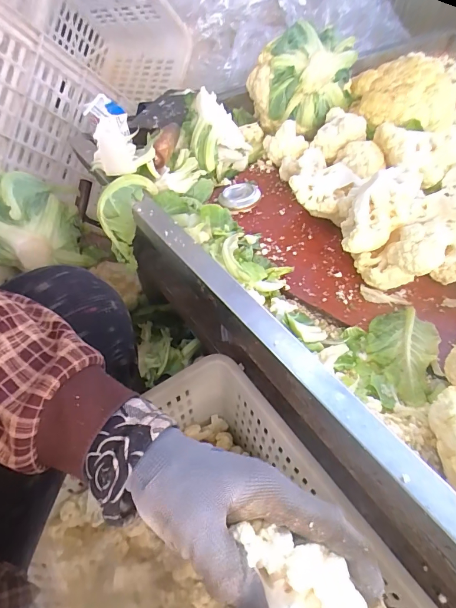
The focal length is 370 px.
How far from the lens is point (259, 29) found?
0.78 meters

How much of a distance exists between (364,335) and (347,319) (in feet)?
0.09

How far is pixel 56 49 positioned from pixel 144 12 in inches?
10.50

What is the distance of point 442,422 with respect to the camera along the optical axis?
0.32 meters

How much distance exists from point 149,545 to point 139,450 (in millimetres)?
396

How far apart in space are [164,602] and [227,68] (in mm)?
982

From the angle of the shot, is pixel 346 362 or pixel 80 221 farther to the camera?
pixel 80 221

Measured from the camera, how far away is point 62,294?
1.130ft

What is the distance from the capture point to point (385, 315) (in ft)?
1.38

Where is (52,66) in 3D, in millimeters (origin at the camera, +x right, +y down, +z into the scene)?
(-295, -400, 616)

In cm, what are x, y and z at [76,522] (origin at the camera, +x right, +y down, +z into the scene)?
(-22.3, 32.1, 53.7)

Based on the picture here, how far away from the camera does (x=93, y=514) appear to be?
526 millimetres

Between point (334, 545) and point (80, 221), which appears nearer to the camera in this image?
point (334, 545)

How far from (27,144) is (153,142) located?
11.29 inches

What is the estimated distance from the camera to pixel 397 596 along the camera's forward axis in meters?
0.41

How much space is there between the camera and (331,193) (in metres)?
0.47

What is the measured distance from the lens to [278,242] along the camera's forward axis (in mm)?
500

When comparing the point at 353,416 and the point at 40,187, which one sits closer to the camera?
the point at 353,416

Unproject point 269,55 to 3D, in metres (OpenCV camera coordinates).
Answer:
(0.065, -0.390, 0.573)

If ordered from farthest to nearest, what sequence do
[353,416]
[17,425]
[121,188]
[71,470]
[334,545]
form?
[121,188] > [353,416] > [71,470] > [17,425] > [334,545]

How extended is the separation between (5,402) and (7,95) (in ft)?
1.85

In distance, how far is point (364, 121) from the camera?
1.860ft

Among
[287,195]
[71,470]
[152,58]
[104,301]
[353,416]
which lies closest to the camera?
[71,470]
